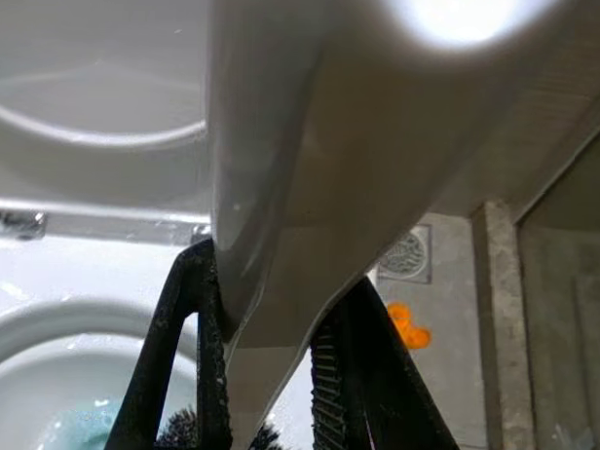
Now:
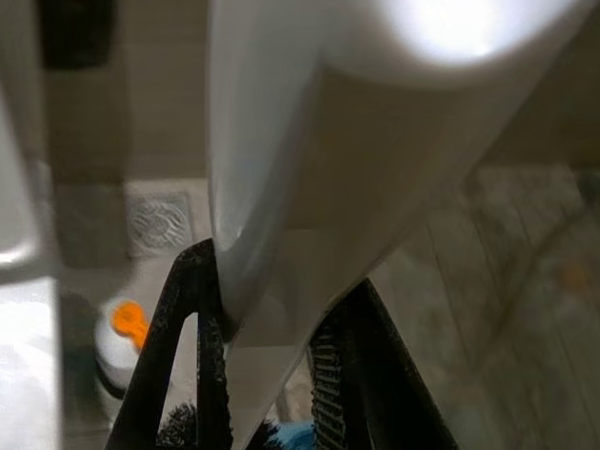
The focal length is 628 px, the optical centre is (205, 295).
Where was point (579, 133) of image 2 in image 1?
out of view
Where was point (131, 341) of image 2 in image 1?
hidden
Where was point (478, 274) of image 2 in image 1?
out of view
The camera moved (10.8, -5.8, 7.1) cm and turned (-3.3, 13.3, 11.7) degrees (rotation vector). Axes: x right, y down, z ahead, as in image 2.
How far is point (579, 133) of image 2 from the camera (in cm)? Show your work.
Match in image 1: out of view, so can't triangulate
Depth ~ 96.8 cm
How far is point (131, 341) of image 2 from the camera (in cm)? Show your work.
Match in image 1: hidden, so can't triangulate
Depth ~ 60.4 cm
